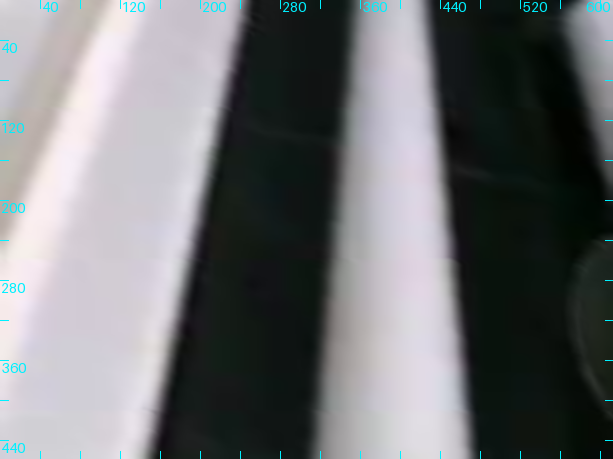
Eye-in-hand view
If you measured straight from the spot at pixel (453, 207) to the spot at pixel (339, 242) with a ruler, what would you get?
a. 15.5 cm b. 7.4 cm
b
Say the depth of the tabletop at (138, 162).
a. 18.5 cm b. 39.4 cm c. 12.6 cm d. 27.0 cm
d
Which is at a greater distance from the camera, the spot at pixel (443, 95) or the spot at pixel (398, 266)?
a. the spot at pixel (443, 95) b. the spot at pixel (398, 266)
a
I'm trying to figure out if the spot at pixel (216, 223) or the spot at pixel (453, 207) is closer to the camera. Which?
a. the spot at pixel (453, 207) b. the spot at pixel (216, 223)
b
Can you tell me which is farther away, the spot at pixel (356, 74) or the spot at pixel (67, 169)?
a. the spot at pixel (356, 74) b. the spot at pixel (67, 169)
a
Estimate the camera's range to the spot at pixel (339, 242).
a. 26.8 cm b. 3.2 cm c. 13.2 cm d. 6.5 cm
a
